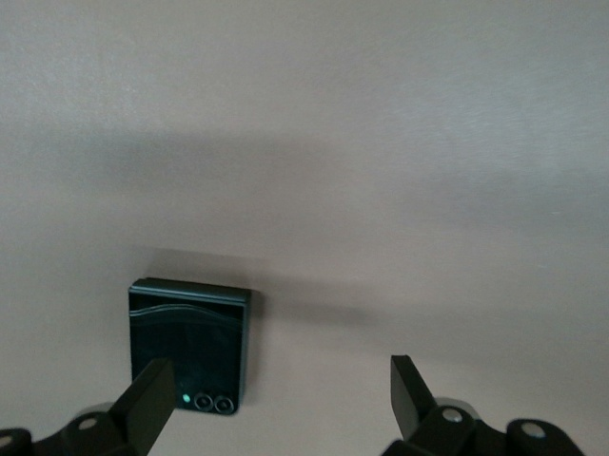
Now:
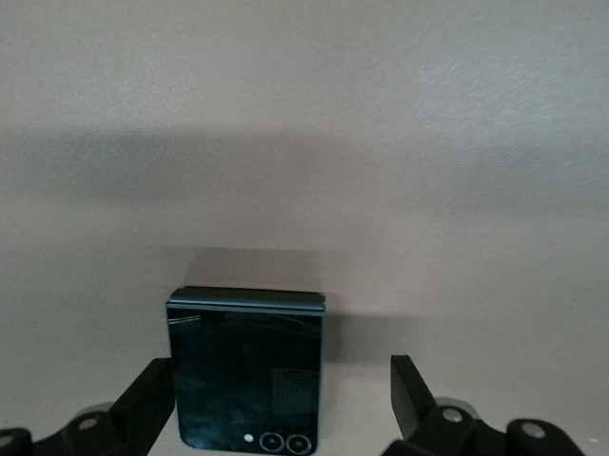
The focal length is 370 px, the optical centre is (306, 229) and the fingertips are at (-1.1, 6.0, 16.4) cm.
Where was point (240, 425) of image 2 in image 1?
[180, 387]
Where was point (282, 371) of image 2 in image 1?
[212, 347]
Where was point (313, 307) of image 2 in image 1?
[236, 298]
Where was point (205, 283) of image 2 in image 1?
[162, 276]
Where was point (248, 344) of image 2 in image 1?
[189, 325]
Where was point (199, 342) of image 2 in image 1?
[152, 321]
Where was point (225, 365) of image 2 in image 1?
[171, 339]
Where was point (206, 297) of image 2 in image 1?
[159, 286]
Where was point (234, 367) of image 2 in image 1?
[177, 341]
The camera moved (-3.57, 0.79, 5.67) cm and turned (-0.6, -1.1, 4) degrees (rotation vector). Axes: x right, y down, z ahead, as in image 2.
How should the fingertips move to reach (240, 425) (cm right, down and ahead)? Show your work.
In image 1: (180, 387)
Lens distortion: small
Corrected for the turn = (180, 387) rotated by (0.6, 1.1, -4) degrees = (199, 390)
Parallax in x = 199 - 240 = -41 px
Pixels from centre = 199 - 306 = -107 px
Depth = (focal length * move right - pixels from centre * move ahead) / parallax = (370 * (-3.57) - (-107) * 5.67) / (-41) = (-1320.9 - (-606.69)) / (-41) = -714.21 / (-41) = 17.4 cm
Right of the camera = (x - centre x) * depth / focal length = (240 - 306) * 17.4 / 370 = -3.1 cm
Down from the camera = (y - centre y) * depth / focal length = (425 - 229) * 17.4 / 370 = 9.2 cm
From the fingertips = (right, down, depth) - fingertips = (-3.1, 9.2, 17.4) - (-1.1, 6.0, 16.4) = (-2.0, 3.2, 1.0) cm
Would closing now pinch that exact spot? no
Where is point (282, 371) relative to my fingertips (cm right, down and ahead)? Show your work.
In image 1: (212, 347)
Lens distortion: small
Corrected for the turn = (212, 347) rotated by (0.6, 1.1, -4) degrees = (228, 348)
Parallax in x = 228 - 282 = -54 px
Pixels from centre = 228 - 306 = -78 px
Depth = (focal length * move right - pixels from centre * move ahead) / parallax = (370 * (-3.57) - (-78) * 5.67) / (-54) = (-1320.9 - (-442.26)) / (-54) = -878.64 / (-54) = 16.3 cm
Right of the camera = (x - centre x) * depth / focal length = (282 - 306) * 16.3 / 370 = -1.1 cm
Down from the camera = (y - centre y) * depth / focal length = (371 - 229) * 16.3 / 370 = 6.3 cm
From the fingertips = (right, down, depth) - fingertips = (-1.1, 6.3, 16.3) - (-1.1, 6.0, 16.4) = (0.0, 0.3, -0.1) cm
Would closing now pinch that exact spot? yes
